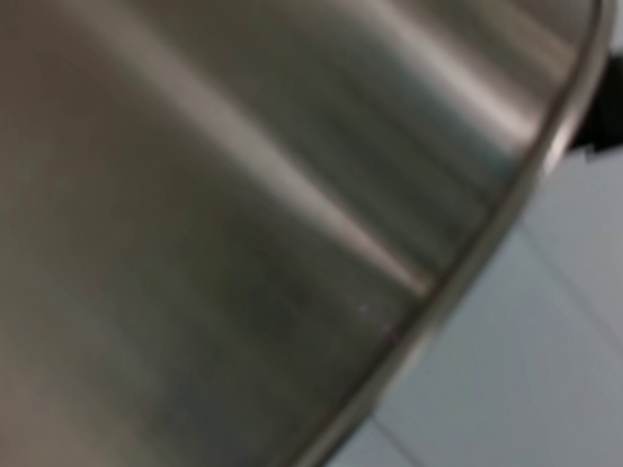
(1) distance camera point (499, 341)
Report lengths in m.
Solution: about 0.624 m
(2) Please tell me the depth of point (401, 420) as seen from the camera. Report lengths in m.
Solution: about 0.596 m
(3) What's the distance between point (471, 335) and point (499, 341) (m)?
Solution: about 0.027 m
(4) Tell me how far into the scene point (613, 230) sits, measured from the camera. Report lengths in m.
Solution: about 0.613 m
(5) How far is point (439, 402) to point (613, 230) (m)?
Solution: about 0.220 m
(6) From where this photo was taken, how far away is point (561, 307) (m)?
Solution: about 0.624 m
(7) Checking: how far is point (439, 402) from my camera right now (m)?
Solution: about 0.608 m
